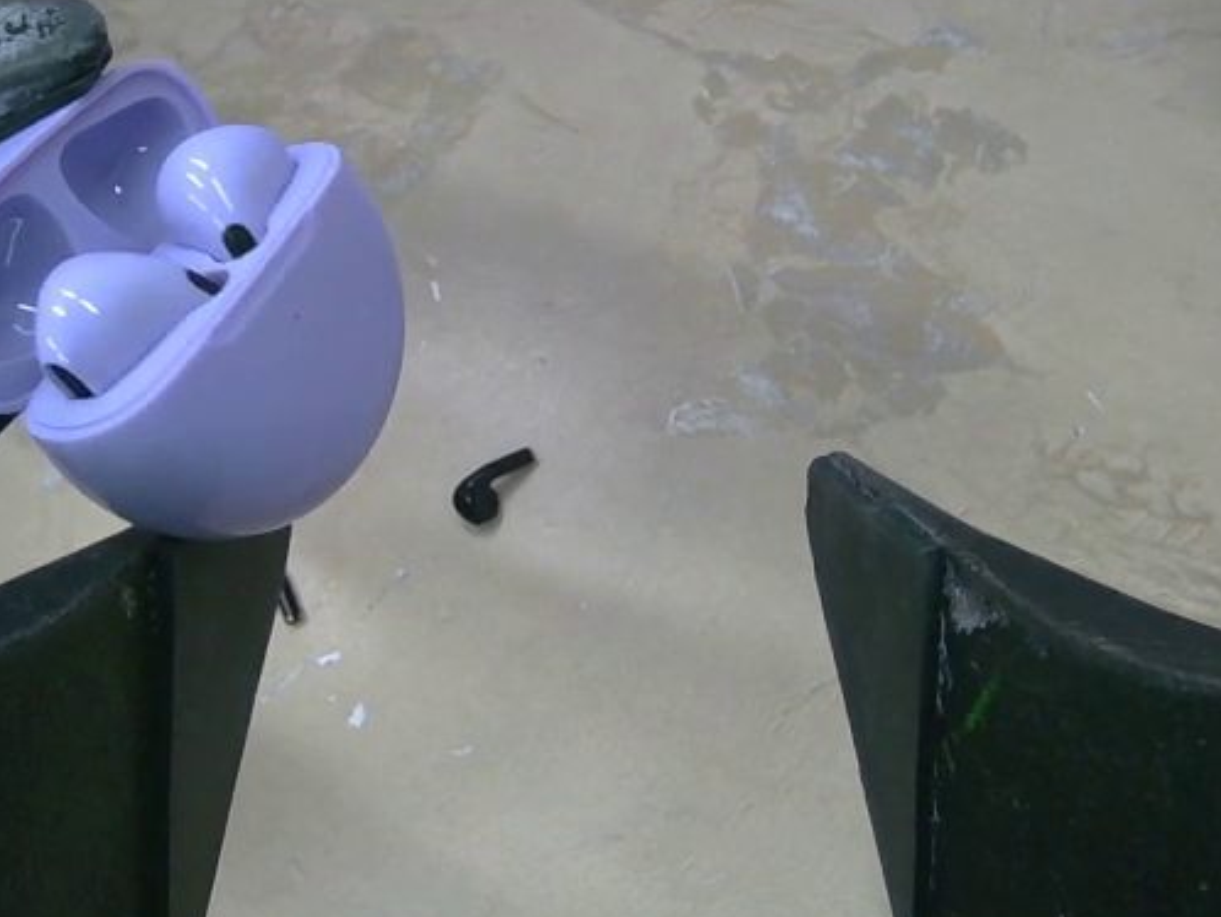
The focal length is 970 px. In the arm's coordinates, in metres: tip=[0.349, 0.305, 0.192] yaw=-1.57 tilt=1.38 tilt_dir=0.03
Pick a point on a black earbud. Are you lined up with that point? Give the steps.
Black earbud: pixel (476, 501)
Spot straight below the gripper: (653, 676)
Error right in the picture: about -0.055 m
Error up in the picture: about 0.057 m
Picture right, in the arm's axes = (cos(yaw), sin(yaw)) = (cos(-1.57), sin(-1.57)) = (0.001, -1.000)
Picture up, in the arm's axes = (-sin(yaw), cos(yaw)) = (1.000, 0.001)
Move = error right * picture right + error up * picture up = -0.055 * (0.001, -1.000) + 0.057 * (1.000, 0.001) = (0.057, 0.055) m
Target = tip + move = (0.349, 0.305) + (0.057, 0.055) = (0.406, 0.360) m
Length of the move = sqrt(0.057^2 + 0.055^2) = 0.079 m
Lined up (within 0.02 m)? 0.079 >= 0.02, so no
